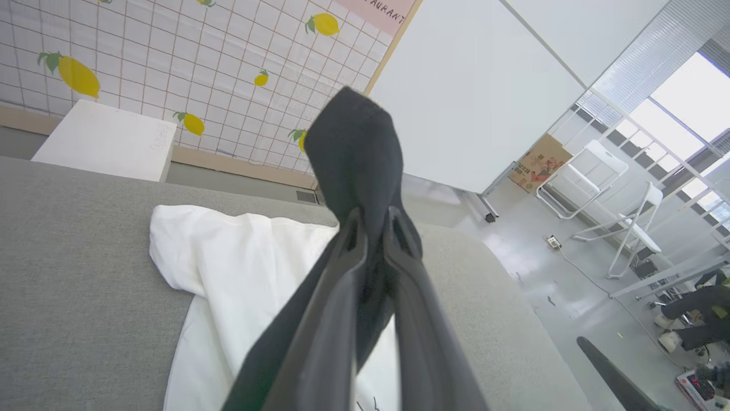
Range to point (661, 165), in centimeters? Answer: 271.6 centimeters
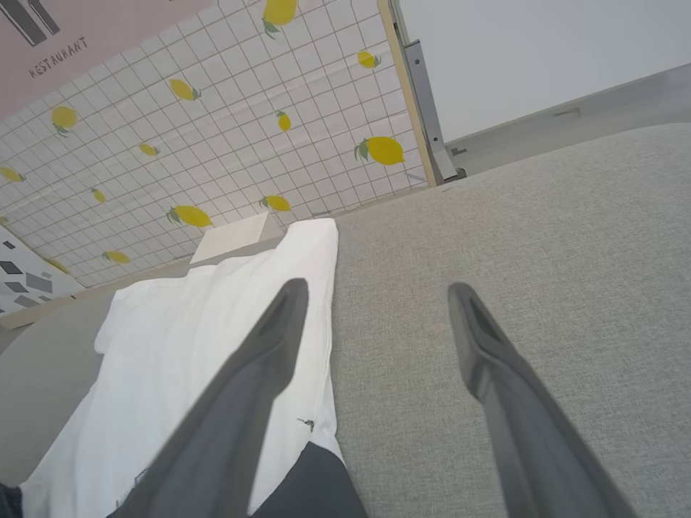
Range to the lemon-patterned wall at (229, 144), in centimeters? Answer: 91.1 centimeters
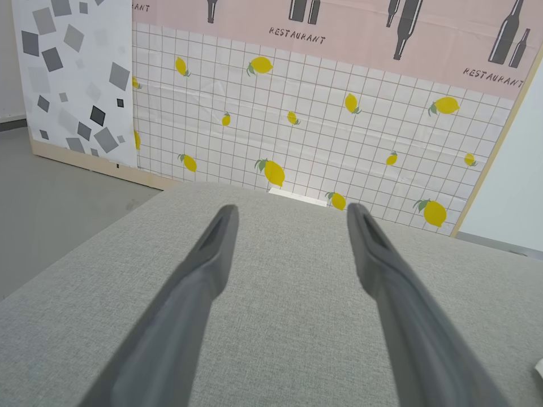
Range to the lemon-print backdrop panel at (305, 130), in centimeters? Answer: 93.3 centimeters
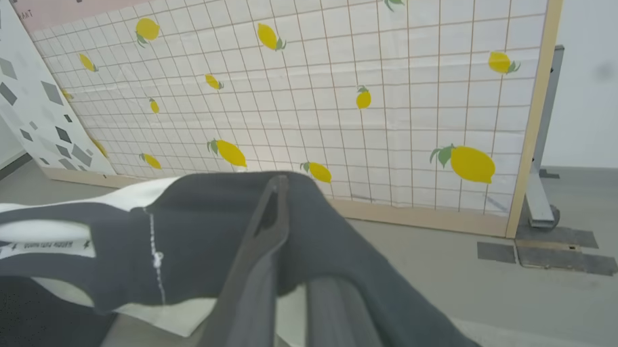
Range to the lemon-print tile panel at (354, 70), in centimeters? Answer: 65.8 centimeters
